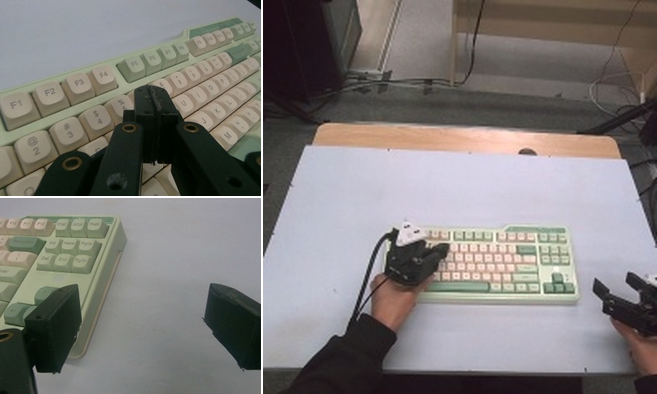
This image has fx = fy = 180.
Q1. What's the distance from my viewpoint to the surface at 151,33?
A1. 23.9 cm

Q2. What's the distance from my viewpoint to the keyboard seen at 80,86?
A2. 11.6 cm

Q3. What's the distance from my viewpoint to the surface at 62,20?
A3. 20.9 cm

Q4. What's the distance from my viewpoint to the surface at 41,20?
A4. 20.0 cm

